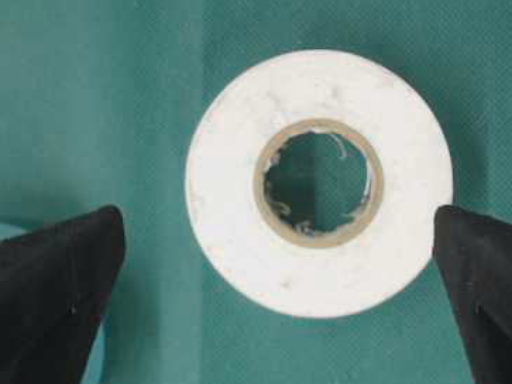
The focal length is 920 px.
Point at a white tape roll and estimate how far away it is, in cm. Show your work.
Position in the image: (340, 271)
Edge pixels: (269, 308), (363, 58)
Apparent span = sqrt((363 - 269)^2 + (308 - 58)^2) = 267 px
Actual span ≈ 7.5 cm
Distance from the camera = focal length * actual span / apparent span = 920 * 7.5 / 267 = 25.8 cm
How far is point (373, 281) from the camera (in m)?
0.26
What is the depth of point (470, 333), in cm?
13.3
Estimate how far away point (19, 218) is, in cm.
27.8
